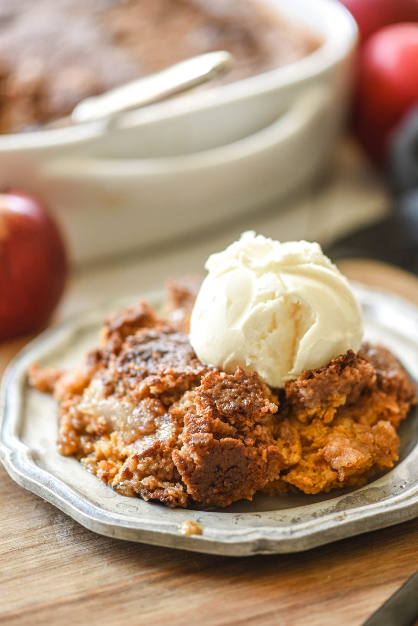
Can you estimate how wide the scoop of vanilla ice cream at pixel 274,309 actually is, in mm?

63 millimeters

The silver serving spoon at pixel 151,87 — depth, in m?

0.599 meters.

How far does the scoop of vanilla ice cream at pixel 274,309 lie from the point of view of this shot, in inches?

Estimated at 16.8 inches.

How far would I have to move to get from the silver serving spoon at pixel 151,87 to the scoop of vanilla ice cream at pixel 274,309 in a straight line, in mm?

Approximately 216 millimeters.

